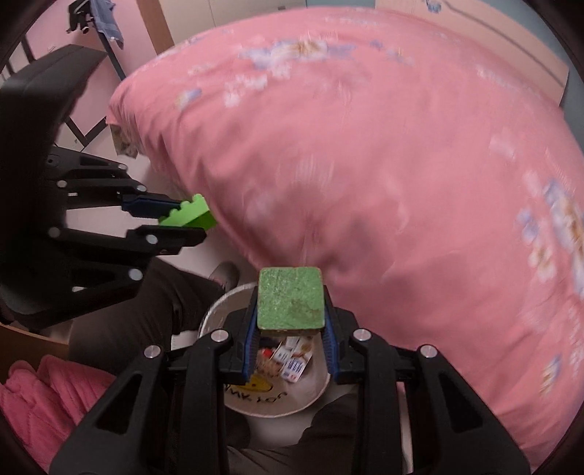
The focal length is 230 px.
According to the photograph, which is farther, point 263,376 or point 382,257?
point 263,376

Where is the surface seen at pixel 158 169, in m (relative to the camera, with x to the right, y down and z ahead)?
(-0.249, -0.133, 0.359)

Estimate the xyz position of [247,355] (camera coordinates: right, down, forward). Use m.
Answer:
(-0.015, 0.042, 0.073)

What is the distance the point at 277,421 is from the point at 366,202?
653 mm

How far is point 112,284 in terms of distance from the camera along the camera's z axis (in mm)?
80

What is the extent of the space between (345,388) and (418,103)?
0.676 m

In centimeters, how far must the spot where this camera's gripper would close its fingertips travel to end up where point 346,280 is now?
7.4

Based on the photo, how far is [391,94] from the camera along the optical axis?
0.228 meters

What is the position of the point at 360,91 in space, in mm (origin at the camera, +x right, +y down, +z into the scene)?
(90, -189, 229)

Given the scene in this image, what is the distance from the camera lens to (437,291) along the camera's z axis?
0.456 ft

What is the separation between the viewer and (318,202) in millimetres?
182

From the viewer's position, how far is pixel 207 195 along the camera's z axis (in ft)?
0.866

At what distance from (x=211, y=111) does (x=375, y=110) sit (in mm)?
202

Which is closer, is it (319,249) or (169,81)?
(319,249)

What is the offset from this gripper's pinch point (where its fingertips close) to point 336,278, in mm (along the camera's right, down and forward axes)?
(41, -2, 63)

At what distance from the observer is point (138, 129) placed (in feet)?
1.104

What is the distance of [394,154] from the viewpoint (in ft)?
0.571

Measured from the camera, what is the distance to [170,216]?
0.145 m

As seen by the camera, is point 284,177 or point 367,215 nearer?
point 367,215

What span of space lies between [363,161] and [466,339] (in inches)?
6.84

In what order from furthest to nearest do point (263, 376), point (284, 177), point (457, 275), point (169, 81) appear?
1. point (263, 376)
2. point (169, 81)
3. point (284, 177)
4. point (457, 275)

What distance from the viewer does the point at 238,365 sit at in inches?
2.66

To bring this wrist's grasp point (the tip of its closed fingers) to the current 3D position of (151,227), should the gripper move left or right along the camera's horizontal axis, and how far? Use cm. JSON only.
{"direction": "left", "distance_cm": 8.7}

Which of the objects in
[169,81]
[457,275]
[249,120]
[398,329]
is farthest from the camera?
[169,81]

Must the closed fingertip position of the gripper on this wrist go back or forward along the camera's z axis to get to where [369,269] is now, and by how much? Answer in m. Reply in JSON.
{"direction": "forward", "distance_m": 0.038}

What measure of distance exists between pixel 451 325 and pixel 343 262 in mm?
107

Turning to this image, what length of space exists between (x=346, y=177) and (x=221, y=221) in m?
0.177
